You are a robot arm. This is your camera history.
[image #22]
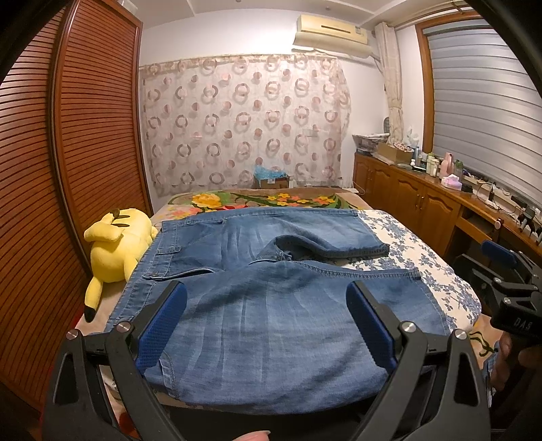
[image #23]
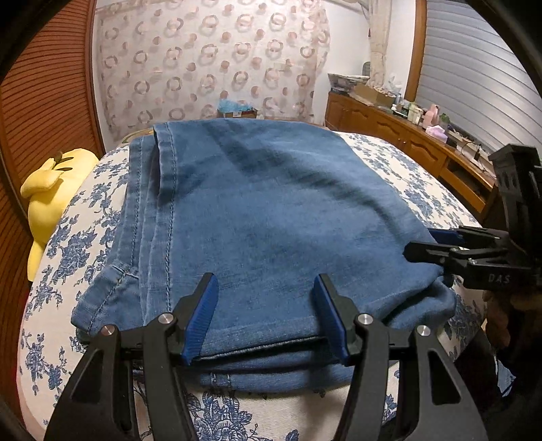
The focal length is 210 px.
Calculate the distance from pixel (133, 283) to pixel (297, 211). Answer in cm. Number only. 12.6
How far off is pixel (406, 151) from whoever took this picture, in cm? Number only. 115.4
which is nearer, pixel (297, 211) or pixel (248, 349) pixel (248, 349)
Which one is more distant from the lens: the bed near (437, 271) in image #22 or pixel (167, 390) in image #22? bed near (437, 271) in image #22
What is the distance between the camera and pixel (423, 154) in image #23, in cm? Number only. 101.1
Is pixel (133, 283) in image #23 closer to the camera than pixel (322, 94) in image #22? yep
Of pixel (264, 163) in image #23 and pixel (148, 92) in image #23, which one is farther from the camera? pixel (148, 92) in image #23
